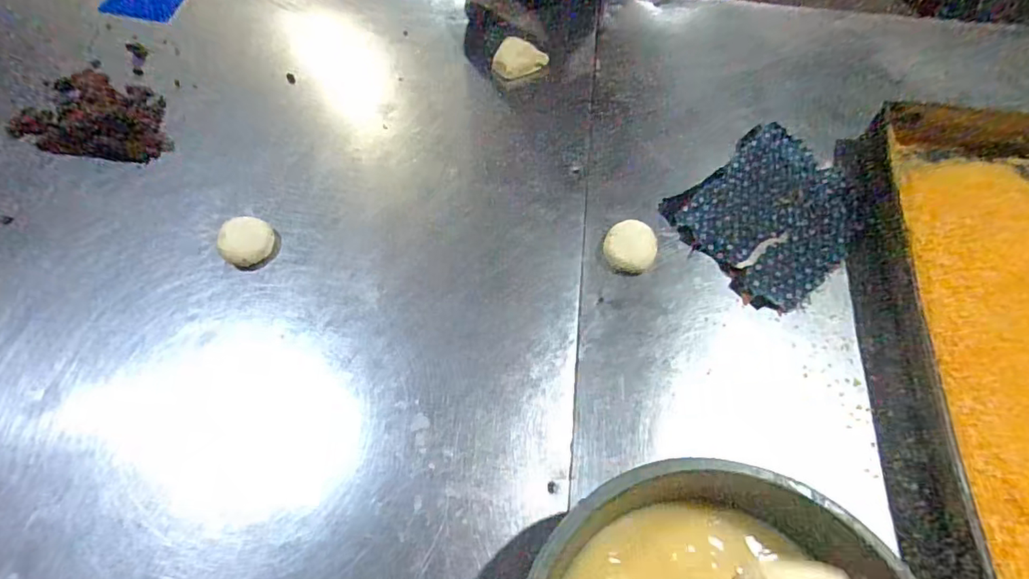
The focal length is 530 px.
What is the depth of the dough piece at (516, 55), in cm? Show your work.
Edge pixels: (492, 58), (549, 58)
Physical span ≈ 8.7 cm
Span in the image = 549 − 492 = 57 px
Depth = focal length × physical span / span in the image = 530 × 8.7 / 57 = 80.9 cm
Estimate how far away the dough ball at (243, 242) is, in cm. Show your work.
Edge pixels: (216, 241), (276, 241)
Physical span ≈ 7.6 cm
Span in the image = 276 − 216 = 60 px
Depth = focal length × physical span / span in the image = 530 × 7.6 / 60 = 67.1 cm
